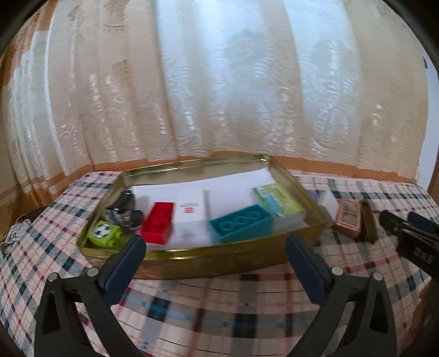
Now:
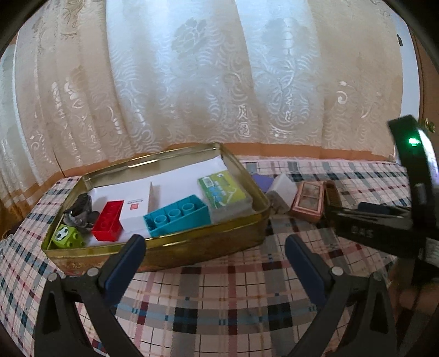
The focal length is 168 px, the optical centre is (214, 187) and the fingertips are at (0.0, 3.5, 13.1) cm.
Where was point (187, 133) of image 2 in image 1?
[234, 141]
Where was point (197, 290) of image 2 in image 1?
[256, 296]
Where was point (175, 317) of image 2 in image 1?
[235, 323]
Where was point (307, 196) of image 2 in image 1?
[348, 213]
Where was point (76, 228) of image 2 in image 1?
[119, 226]
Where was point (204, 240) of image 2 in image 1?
[269, 249]
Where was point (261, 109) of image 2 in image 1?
[306, 126]
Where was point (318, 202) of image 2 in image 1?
[357, 219]
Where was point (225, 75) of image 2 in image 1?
[278, 89]
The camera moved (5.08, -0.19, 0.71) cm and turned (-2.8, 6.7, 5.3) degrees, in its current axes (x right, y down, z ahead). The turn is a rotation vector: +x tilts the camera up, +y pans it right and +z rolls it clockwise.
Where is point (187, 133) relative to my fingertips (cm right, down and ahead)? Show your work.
Match in image 1: (234, 141)
Lens distortion: too large to triangulate
Depth by eye ≈ 34.4 cm
Right of the camera ≈ -5.9 cm
Down from the camera ≈ -11.7 cm
Offset = (right, down, depth) − fingertips = (-5.9, -11.7, 34.4) − (0.0, 3.5, 13.1) = (-5.9, -15.2, 21.3) cm
Between the fingers? no
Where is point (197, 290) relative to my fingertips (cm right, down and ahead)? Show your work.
Match in image 1: (256, 296)
Lens distortion: too large to triangulate
Depth by eye ≈ 13.9 cm
Right of the camera ≈ -1.7 cm
Down from the camera ≈ 9.8 cm
Offset = (right, down, depth) − fingertips = (-1.7, 9.8, 13.9) − (0.0, 3.5, 13.1) = (-1.7, 6.3, 0.8) cm
Between the fingers? no
